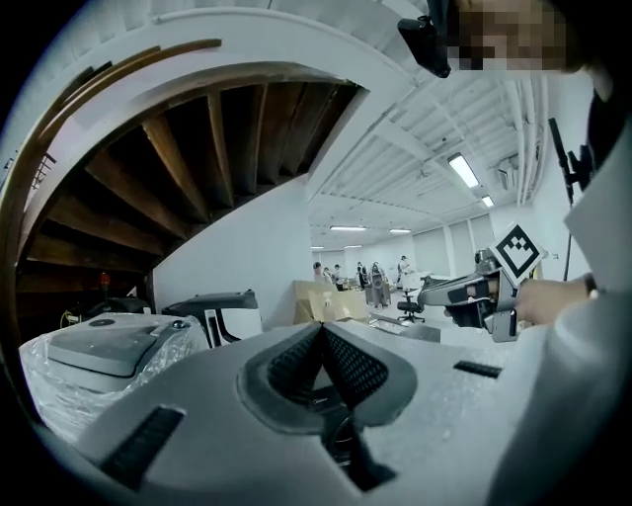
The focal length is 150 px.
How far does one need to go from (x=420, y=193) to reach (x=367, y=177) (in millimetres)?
1434

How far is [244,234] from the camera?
144.6 centimetres

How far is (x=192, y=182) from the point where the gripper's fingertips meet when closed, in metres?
1.210

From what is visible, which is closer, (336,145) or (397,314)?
(336,145)

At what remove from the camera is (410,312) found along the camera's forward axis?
287.2cm

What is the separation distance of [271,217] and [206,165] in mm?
904

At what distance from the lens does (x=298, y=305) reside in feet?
4.598

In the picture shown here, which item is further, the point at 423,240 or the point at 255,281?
the point at 423,240

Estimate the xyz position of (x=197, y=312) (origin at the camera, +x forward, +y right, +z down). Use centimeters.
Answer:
(76.4, -78.3, 40.2)

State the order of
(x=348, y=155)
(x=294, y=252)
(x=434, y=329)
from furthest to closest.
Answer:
(x=294, y=252) > (x=348, y=155) > (x=434, y=329)

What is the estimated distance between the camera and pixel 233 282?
53.59 inches

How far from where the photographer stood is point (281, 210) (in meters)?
1.668

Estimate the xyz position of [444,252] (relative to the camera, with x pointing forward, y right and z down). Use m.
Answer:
(4.410, 4.530, 0.068)

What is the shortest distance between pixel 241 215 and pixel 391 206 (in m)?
3.195

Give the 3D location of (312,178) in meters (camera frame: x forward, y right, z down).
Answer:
(1.733, -0.073, -0.893)

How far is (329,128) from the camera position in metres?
1.194

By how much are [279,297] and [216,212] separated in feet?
3.633

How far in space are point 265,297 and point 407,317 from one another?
309.7 centimetres

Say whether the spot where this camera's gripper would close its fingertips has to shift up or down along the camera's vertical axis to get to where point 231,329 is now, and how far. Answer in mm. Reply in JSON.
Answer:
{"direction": "down", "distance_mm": 479}

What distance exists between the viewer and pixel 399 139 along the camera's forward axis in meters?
1.163

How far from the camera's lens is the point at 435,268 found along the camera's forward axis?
467.5cm

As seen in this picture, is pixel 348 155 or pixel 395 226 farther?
pixel 395 226

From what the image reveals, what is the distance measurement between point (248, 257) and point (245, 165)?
2.868 ft

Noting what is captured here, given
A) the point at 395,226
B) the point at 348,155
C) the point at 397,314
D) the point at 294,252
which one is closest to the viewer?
the point at 348,155

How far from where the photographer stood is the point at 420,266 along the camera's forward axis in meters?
5.149

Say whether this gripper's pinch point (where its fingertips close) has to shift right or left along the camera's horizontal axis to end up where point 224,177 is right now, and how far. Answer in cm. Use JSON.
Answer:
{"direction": "left", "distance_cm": 67.8}

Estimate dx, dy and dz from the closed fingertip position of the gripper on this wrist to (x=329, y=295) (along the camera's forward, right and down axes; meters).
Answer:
(0.654, 0.049, 0.180)
